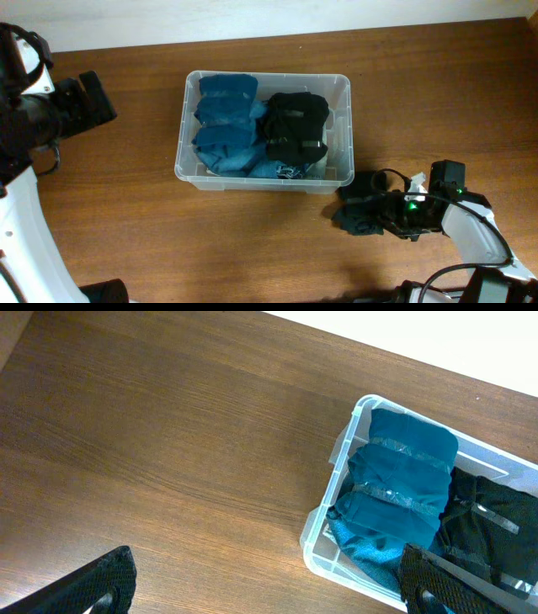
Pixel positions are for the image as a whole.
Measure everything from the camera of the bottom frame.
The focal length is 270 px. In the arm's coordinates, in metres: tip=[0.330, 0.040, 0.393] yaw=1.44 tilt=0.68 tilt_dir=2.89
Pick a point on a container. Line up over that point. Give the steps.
Container: at (342, 455)
Going straight down, the gripper lands at: (246, 531)
Error right in the picture ~ 0.133 m
Error up in the picture ~ 0.114 m
Picture right, in the arm's axes = (cos(yaw), sin(yaw)) = (cos(1.44), sin(1.44)) = (0.130, 0.991)
Picture up, in the arm's axes = (-sin(yaw), cos(yaw)) = (-0.991, 0.130)
Move = error right * picture right + error up * picture up = 0.133 * (0.130, 0.991) + 0.114 * (-0.991, 0.130) = (-0.096, 0.147) m
New position = tip + move = (0.330, 0.040) + (-0.096, 0.147) = (0.234, 0.187) m
Length of the move = sqrt((-0.096)**2 + 0.147**2) = 0.176 m
Already lined up (within 0.02 m)? 0.176 >= 0.02, so no
